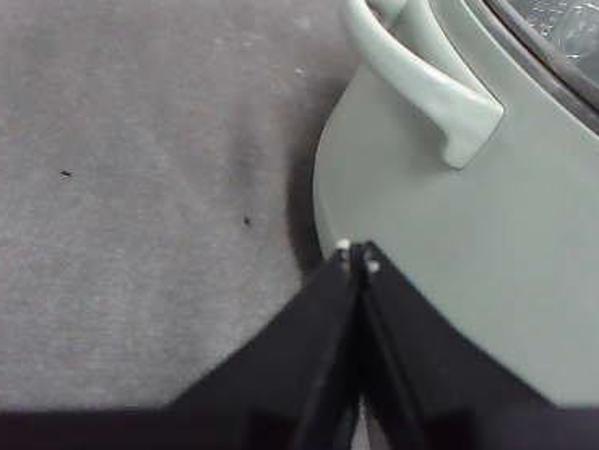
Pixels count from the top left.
In the image from the wrist camera, what shift lines the gripper up on the handle seen at <434, 80>?
Answer: 0.9 in to the right and 0.2 in up.
Give the along-axis distance from the fingertip plane to the handle seen at <434, 80>.
Answer: 3.7 in.
